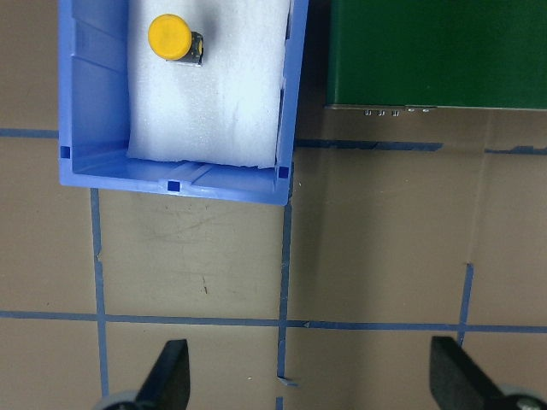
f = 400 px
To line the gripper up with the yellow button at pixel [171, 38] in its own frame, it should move 10.7 centimetres to the left and 18.8 centimetres up.
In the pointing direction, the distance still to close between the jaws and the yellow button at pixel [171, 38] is 21.6 centimetres.
